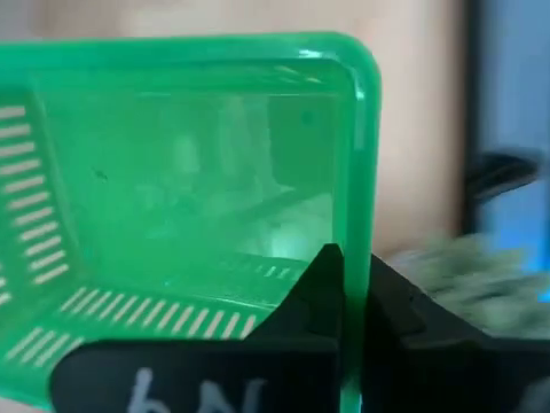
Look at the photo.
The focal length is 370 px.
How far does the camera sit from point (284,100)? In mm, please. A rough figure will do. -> 147 millimetres.
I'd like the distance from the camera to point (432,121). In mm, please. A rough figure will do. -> 287 millimetres.
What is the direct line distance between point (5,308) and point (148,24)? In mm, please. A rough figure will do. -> 163 millimetres.
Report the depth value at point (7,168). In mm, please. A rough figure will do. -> 158 millimetres.
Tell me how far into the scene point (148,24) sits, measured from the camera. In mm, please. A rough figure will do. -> 219 millimetres.
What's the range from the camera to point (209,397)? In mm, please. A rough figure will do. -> 35 millimetres.
